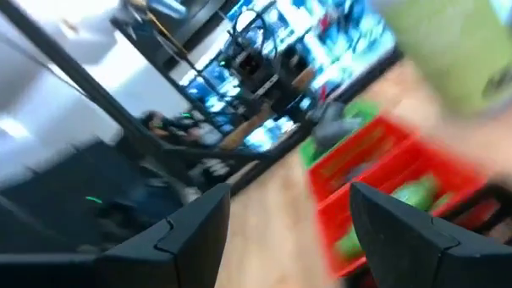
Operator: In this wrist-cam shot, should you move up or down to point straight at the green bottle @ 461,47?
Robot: Up.
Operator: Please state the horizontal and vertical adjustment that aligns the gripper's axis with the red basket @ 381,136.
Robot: Right: 16.2 cm / down: 7.3 cm.
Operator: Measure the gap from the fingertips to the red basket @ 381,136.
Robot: Approx. 35.9 cm.
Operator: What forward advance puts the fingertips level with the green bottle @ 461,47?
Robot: Approx. 23.5 cm.
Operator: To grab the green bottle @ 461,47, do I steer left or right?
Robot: Right.
